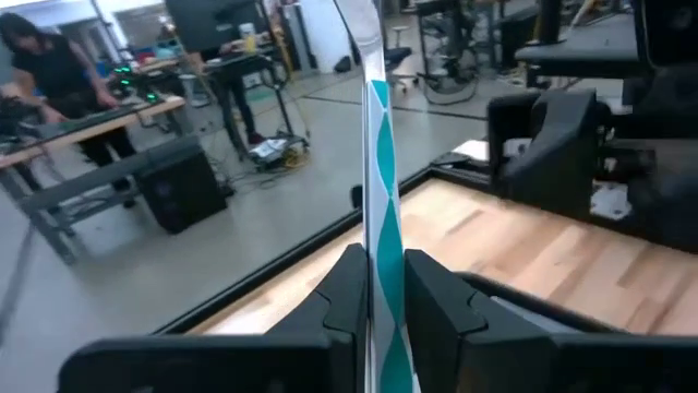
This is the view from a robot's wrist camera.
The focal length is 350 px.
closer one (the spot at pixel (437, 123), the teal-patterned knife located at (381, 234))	The teal-patterned knife located at (381, 234)
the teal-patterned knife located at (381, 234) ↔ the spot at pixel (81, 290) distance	3.00 m
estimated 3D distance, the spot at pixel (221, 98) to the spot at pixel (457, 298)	3.69 m
